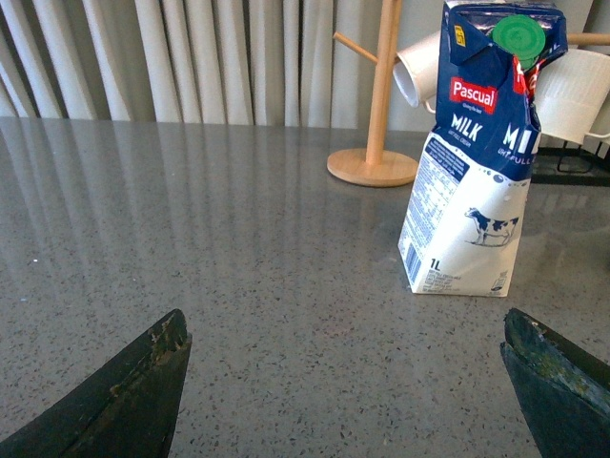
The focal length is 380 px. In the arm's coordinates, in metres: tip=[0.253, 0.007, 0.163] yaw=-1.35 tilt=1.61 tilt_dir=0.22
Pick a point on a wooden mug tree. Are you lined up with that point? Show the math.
Wooden mug tree: at (376, 114)
Going straight down, the gripper lands: below the image
Error right in the image ≈ 0.085 m
Error up in the image ≈ 0.417 m
Image right, in the arm's axes = (cos(yaw), sin(yaw)) = (cos(-1.35), sin(-1.35)) = (0.219, -0.976)
Image up, in the arm's axes = (-sin(yaw), cos(yaw)) = (0.976, 0.219)
Move = error right × image right + error up × image up = 0.085 × (0.219, -0.976) + 0.417 × (0.976, 0.219) = (0.426, 0.008) m
New position = tip + move = (0.253, 0.007) + (0.426, 0.008) = (0.679, 0.015) m
Distance to move = √(0.426² + 0.008²) = 0.426 m
Lined up (within 0.02 m)? 0.426 ≥ 0.02, so no
